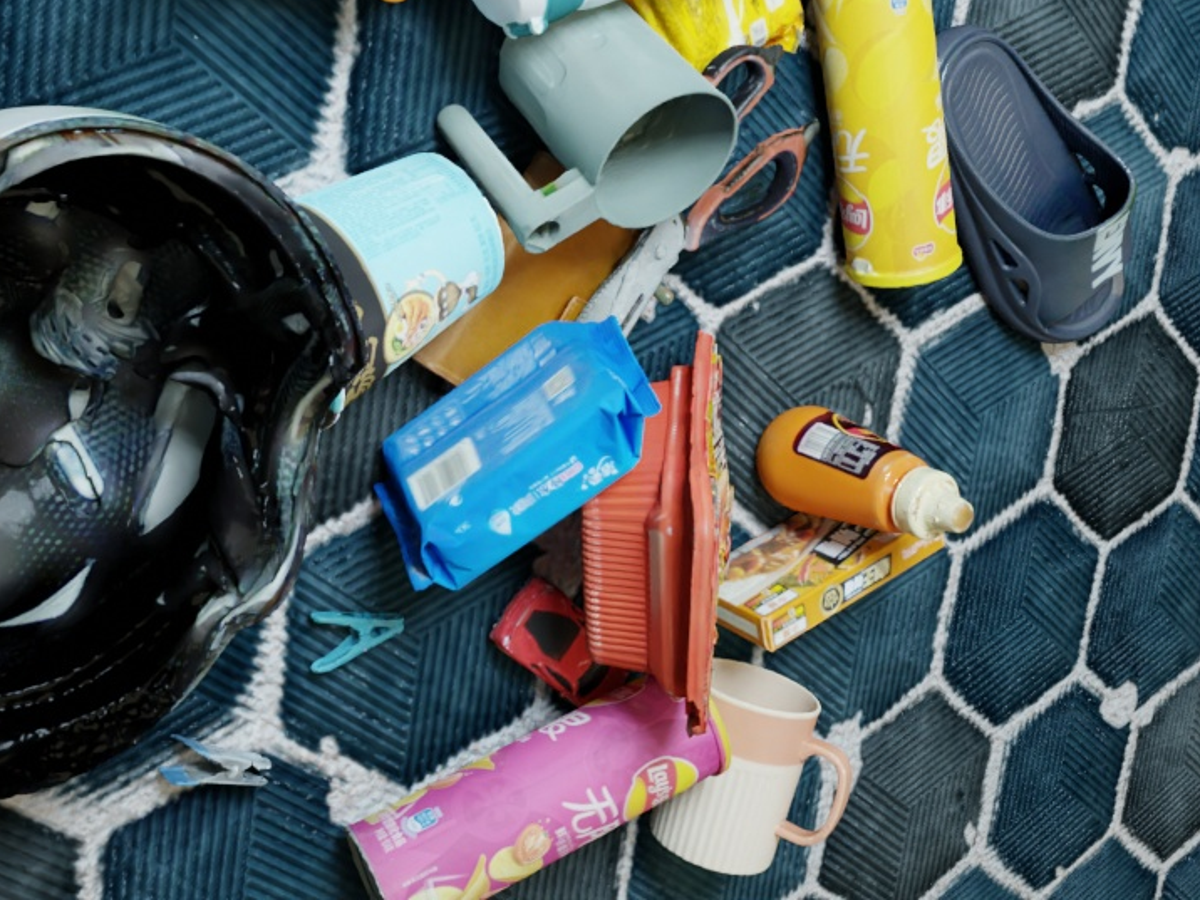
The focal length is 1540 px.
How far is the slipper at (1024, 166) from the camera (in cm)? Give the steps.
Edges: (1004, 41), (1042, 341)
Real span across the line of sight ≈ 20.0 cm
Span in pixels = √((1042 − 1004)² + (341 − 41)²) = 302 px
Depth = focal length × real span / span in pixels = 1540 × 20.0 / 302 = 102.0 cm
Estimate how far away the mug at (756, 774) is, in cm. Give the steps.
Edges: (799, 683), (725, 874)
Real span across the line of sight ≈ 12.5 cm
Span in pixels = √((799 − 725)² + (874 − 683)²) = 205 px
Depth = focal length × real span / span in pixels = 1540 × 12.5 / 205 = 93.9 cm
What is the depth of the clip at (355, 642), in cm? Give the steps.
Edges: (311, 619), (404, 620)
Real span across the line of sight ≈ 5.0 cm
Span in pixels = √((404 − 311)² + (620 − 619)²) = 93 px
Depth = focal length × real span / span in pixels = 1540 × 5.0 / 93 = 82.8 cm
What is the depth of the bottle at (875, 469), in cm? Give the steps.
Edges: (763, 431), (965, 531)
Real span across the line of sight ≈ 13.4 cm
Span in pixels = √((965 − 763)² + (531 − 431)²) = 225 px
Depth = focal length × real span / span in pixels = 1540 × 13.4 / 225 = 91.7 cm
